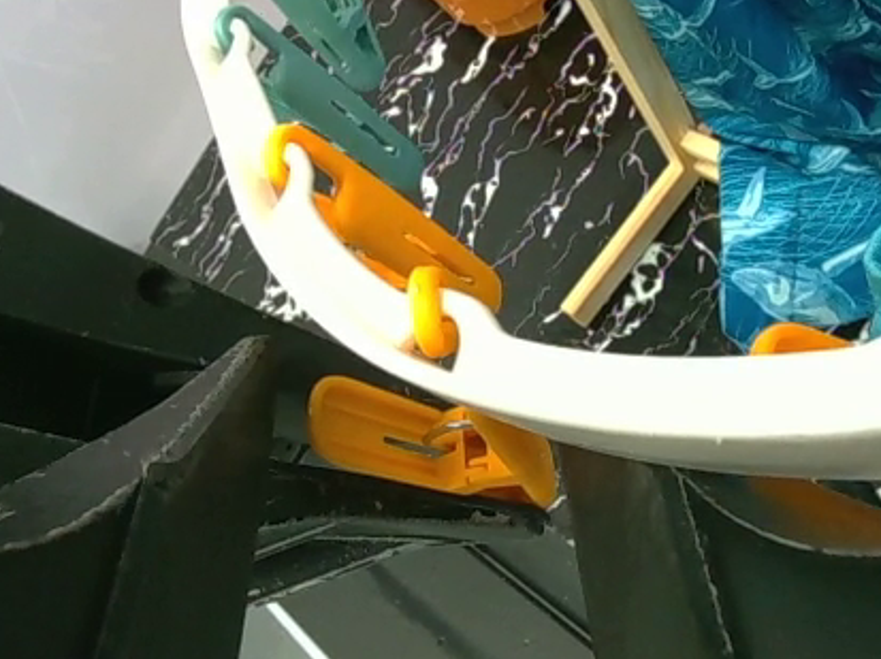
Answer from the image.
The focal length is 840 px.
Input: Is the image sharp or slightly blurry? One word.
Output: Blurry
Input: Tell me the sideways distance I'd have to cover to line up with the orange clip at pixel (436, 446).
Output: right by 0.2 inches
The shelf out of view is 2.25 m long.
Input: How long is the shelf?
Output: 2.25 m
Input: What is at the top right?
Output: It is a blue fabric printed with whales.
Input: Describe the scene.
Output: A curved white plastic hanger with orange and teal clothespins hanging from it is seen close up, with black gripper parts below it. Behind it are a black surface with white marbled veins, a light wooden frame and a blue patterned fabric.
